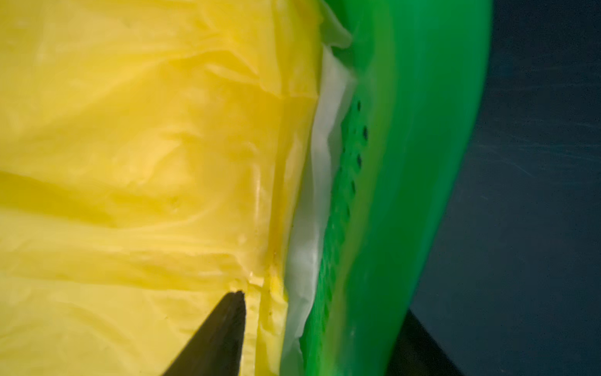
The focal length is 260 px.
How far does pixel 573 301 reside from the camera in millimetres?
171

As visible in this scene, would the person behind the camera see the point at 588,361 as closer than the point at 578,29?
No

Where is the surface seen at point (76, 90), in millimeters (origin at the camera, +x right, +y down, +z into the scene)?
(-91, -37, 103)

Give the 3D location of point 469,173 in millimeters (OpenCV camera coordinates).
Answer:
(97, -8, 148)

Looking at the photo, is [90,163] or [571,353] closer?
[90,163]

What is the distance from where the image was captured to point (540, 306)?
0.18 meters

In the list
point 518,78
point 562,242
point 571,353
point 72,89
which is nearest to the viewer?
point 72,89

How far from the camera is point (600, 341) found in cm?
18.0

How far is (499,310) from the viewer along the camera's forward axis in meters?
0.18

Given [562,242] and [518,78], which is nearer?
[518,78]

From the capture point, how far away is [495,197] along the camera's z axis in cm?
15.2

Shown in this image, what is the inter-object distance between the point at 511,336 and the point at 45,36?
11.96 inches

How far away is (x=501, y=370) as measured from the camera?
203mm

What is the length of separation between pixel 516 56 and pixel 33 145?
0.23 meters

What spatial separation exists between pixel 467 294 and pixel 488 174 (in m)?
0.08

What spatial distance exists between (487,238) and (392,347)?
12.5cm

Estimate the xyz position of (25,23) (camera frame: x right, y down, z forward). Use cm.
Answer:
(-10.4, -5.8, 9.4)

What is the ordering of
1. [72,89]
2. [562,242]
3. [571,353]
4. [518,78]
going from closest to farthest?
[72,89] → [518,78] → [562,242] → [571,353]

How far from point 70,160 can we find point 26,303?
9.3 centimetres

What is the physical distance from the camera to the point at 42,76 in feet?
0.34

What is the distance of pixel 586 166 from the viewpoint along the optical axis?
0.451ft

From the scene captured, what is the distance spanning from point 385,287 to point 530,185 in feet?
0.43

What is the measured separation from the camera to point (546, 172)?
0.465 ft
